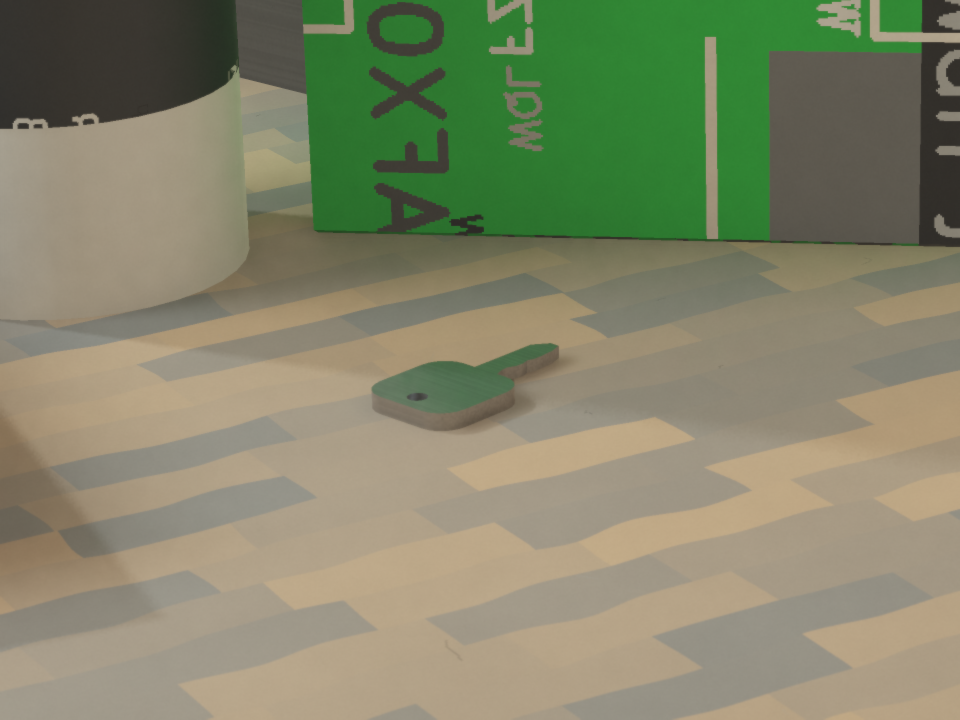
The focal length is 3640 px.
Looking at this photo, what's the depth of the key near (457, 389)? Give it in centimeters. Round it. Digits only.
68
Report the depth value at the spot at pixel (787, 244). Give it in centimeters. Round it. Digits only.
76
Let me know whether the spot at pixel (373, 96) is farther from the camera than 100cm.
Nope
Need depth of the spot at pixel (476, 163) from the camera. Give it in centimeters. Round it. Digits only.
76
Estimate how far from the lens the spot at pixel (52, 59) is. Give it in centimeters. Round it. Digits only.
71
Less than 48cm from the camera: is that where the spot at pixel (494, 40) is?
Nope
What's the camera depth reading for the spot at pixel (639, 212)? Give it in centimeters. Round it. Digits only.
76
